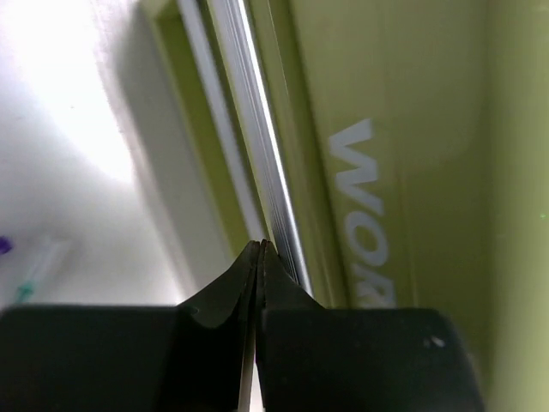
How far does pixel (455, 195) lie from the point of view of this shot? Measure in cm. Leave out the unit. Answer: 6.8
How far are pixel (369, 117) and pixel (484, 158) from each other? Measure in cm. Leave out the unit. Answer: 2.7
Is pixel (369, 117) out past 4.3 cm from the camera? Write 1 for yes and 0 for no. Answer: 1
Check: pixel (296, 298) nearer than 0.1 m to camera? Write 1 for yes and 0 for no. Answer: 1
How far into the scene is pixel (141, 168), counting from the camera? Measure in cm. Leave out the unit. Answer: 21.2
